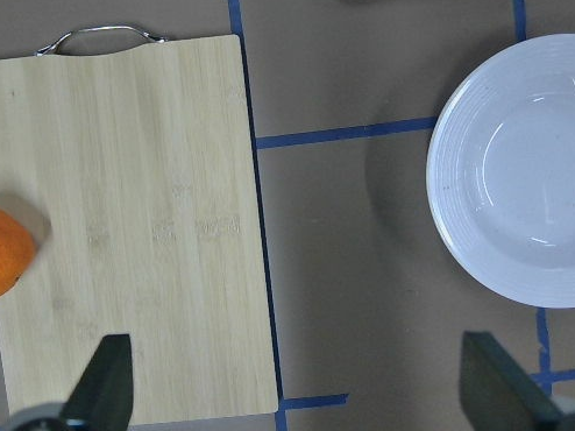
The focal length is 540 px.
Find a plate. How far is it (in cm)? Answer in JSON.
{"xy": [524, 169], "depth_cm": 46.1}
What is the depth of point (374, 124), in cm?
46.9
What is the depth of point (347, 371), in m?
0.487
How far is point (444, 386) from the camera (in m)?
0.485
